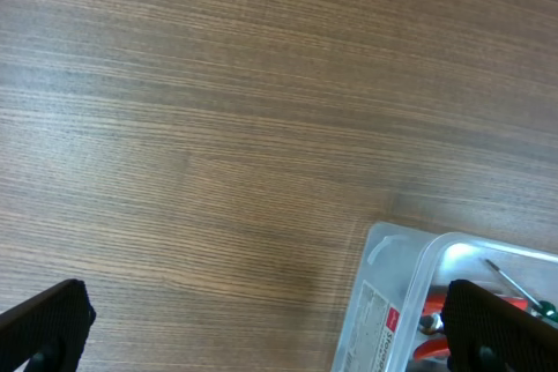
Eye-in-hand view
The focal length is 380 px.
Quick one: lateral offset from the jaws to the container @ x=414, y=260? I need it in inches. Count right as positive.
+3.2

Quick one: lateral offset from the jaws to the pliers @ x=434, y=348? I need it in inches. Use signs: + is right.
+5.1

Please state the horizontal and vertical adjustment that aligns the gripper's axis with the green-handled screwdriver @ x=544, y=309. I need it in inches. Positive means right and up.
(+9.2, -7.0)

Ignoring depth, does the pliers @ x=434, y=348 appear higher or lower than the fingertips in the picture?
Lower

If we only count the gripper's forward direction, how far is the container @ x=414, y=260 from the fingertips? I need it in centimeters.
9.3

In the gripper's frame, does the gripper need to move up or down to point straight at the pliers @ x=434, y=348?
down

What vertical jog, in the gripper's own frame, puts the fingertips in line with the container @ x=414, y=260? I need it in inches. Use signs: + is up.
-2.6

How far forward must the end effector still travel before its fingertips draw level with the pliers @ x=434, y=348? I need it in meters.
0.128

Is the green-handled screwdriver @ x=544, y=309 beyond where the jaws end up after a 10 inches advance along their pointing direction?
No

